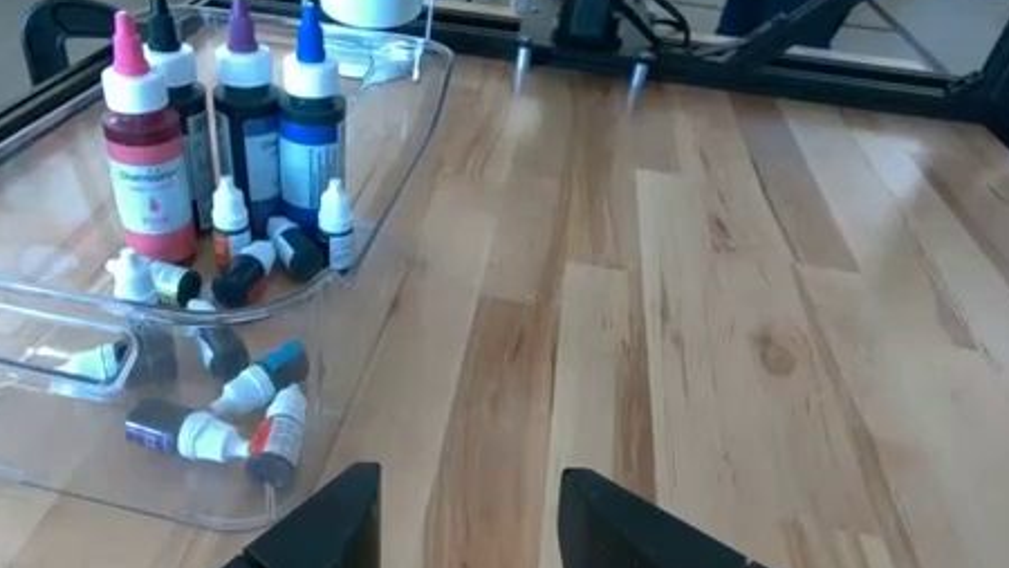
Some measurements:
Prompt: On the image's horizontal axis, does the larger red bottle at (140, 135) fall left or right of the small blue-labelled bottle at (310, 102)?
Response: left

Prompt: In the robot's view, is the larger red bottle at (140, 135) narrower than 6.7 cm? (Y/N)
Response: Y

